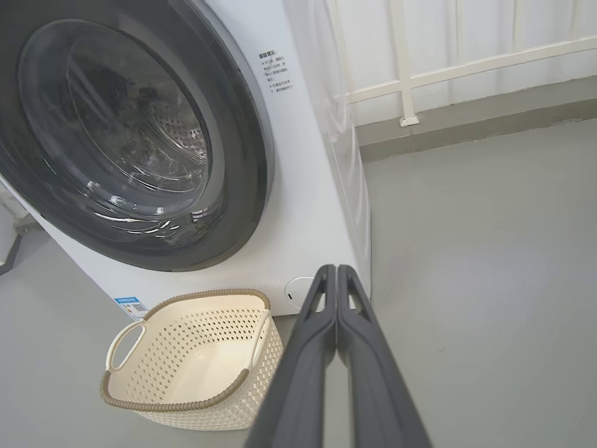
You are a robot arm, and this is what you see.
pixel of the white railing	(488,61)
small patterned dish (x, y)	not in the image
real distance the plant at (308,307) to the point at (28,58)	can't see any plant
